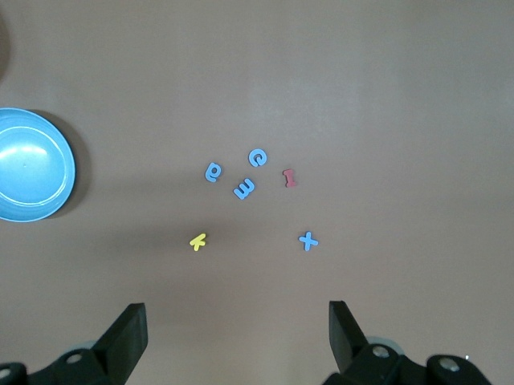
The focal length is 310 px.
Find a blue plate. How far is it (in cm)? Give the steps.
Location: (36, 156)
Edge pixels: (37, 115), (37, 220)
Size in pixels = 220 - 115 = 105 px
Real size: about 18.4 cm
Depth = focal length * real size / size in pixels = 310 * 18.4 / 105 = 54.3 cm
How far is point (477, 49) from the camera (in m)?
0.549
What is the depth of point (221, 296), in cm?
61.2
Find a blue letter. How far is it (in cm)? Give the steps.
Location: (246, 188)
Edge pixels: (237, 196), (251, 182)
Size in pixels = sqrt((251 - 237)^2 + (196 - 182)^2) = 20 px
Real size: about 3.7 cm
Depth = focal length * real size / size in pixels = 310 * 3.7 / 20 = 57.4 cm
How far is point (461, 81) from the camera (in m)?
0.558
